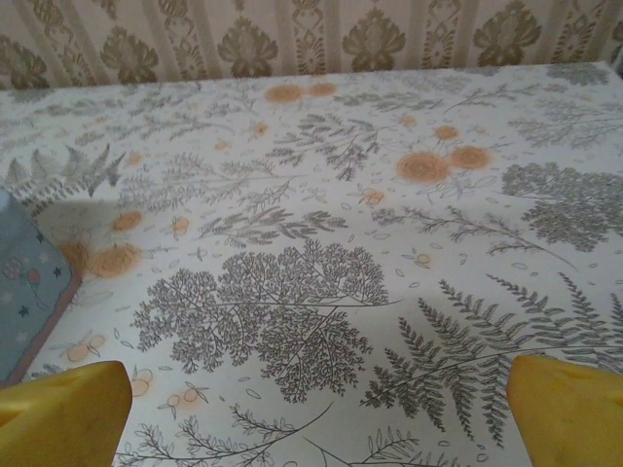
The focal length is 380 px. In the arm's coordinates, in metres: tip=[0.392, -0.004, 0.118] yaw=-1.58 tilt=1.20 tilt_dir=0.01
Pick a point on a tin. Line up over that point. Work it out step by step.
Tin: pixel (23, 282)
Going straight down, the gripper lands: below the picture
Gap right in the picture ~ -0.167 m
Gap up in the picture ~ 0.088 m
Picture right, in the arm's axes = (cos(yaw), sin(yaw)) = (cos(-1.58), sin(-1.58)) = (-0.009, -1.000)
Picture up, in the arm's axes = (-sin(yaw), cos(yaw)) = (1.000, -0.009)
Move = gap right * picture right + gap up * picture up = -0.167 * (-0.009, -1.000) + 0.088 * (1.000, -0.009) = (0.090, 0.166) m
New position = tip + move = (0.392, -0.004) + (0.090, 0.166) = (0.482, 0.162) m
Length of the move = sqrt(0.090**2 + 0.166**2) = 0.189 m
Lined up before the move (within 0.02 m)? 0.189 >= 0.02, so no
